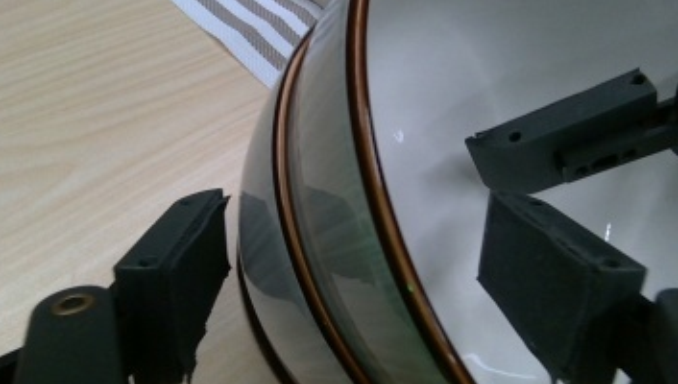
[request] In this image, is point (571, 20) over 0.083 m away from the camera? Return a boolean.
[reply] True
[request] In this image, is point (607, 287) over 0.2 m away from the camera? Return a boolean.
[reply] False
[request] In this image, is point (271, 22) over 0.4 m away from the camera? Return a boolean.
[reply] False
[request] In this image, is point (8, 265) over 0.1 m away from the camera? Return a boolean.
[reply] True
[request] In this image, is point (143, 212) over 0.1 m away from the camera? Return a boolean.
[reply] True
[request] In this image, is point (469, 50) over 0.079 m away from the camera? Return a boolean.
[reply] True
